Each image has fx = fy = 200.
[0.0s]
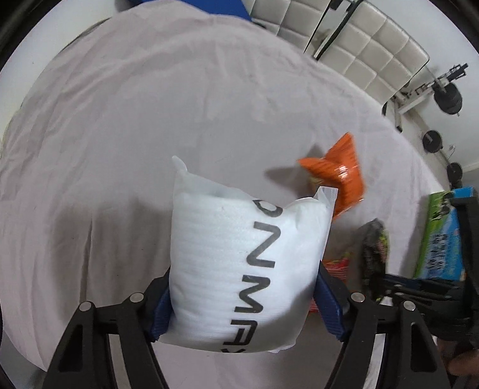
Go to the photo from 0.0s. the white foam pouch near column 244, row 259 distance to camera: 7.8cm
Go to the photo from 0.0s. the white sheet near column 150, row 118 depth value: 18.5cm
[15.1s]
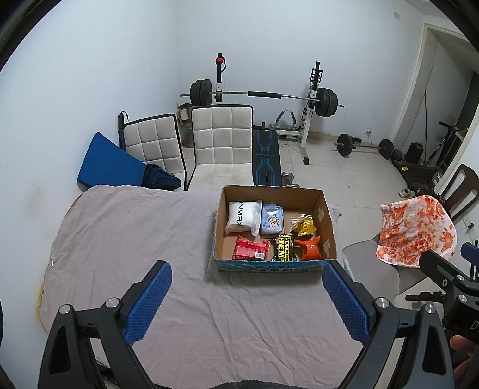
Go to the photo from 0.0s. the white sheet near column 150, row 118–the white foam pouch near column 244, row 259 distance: 18.4cm
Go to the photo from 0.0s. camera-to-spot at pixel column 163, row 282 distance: 8.5cm
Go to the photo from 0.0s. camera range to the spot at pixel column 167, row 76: 19.7cm
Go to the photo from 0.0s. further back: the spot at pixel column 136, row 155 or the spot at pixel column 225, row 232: the spot at pixel column 136, row 155
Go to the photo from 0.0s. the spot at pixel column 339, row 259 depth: 19.6cm
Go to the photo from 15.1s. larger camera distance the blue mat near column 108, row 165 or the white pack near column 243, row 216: the blue mat
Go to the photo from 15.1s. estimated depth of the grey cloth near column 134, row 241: 59.6cm
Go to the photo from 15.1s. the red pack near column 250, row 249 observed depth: 55.3cm
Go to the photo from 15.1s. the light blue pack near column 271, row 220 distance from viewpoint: 62.4cm
